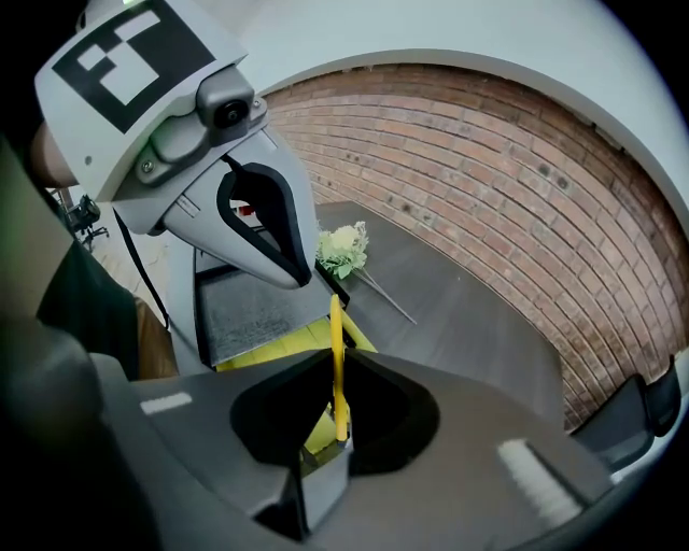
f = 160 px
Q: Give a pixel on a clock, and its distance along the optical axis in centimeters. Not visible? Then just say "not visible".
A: not visible
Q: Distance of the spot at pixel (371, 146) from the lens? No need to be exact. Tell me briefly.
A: Roughly 65 cm.
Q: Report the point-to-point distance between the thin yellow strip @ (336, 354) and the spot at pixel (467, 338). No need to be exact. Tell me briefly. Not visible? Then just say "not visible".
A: Around 38 cm, point to point.
